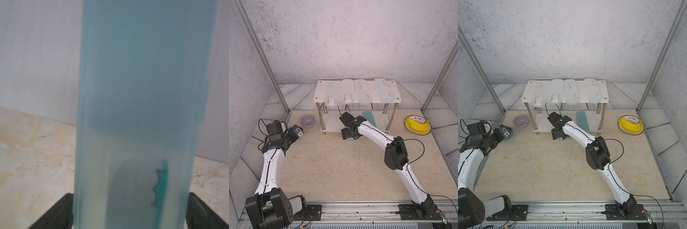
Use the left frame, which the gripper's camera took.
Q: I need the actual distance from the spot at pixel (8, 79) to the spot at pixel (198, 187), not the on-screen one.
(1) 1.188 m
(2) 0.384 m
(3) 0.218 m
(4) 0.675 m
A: 3
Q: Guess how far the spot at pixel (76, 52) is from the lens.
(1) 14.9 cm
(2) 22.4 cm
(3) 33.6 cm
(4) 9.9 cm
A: 4
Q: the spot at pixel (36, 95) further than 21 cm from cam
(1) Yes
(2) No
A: 2
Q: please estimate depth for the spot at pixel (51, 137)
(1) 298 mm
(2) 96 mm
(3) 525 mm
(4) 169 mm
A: 4
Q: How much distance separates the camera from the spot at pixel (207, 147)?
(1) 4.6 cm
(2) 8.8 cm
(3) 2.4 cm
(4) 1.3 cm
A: 2
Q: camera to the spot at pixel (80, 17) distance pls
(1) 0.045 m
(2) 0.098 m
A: 2
